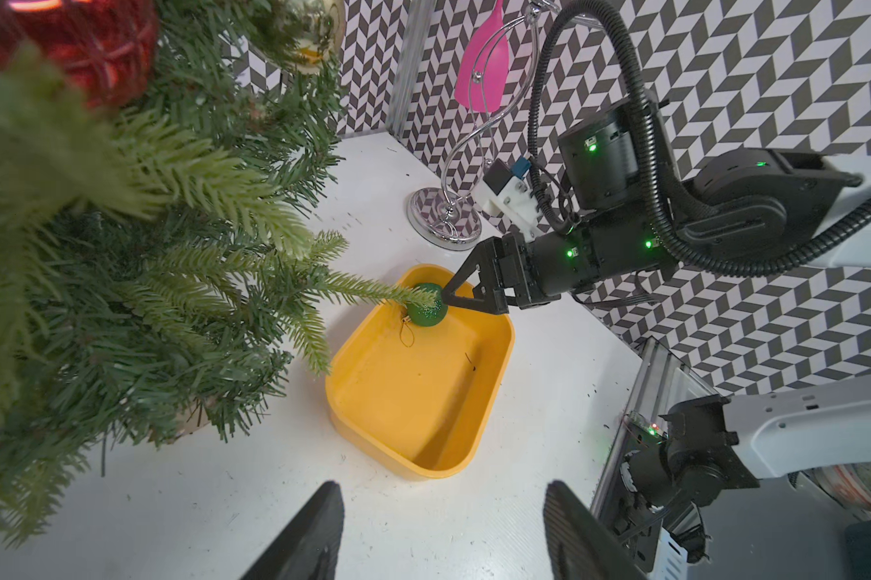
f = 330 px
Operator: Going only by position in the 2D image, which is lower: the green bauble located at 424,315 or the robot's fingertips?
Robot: the robot's fingertips
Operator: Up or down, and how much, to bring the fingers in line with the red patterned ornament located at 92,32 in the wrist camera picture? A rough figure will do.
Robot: 10cm up
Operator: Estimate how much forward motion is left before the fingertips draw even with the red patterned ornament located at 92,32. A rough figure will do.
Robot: about 2cm
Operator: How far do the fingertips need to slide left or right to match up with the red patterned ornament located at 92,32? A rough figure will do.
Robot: 7cm left
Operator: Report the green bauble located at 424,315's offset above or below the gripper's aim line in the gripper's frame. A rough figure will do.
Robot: 13cm down
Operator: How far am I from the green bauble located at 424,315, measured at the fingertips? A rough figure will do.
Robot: about 35cm
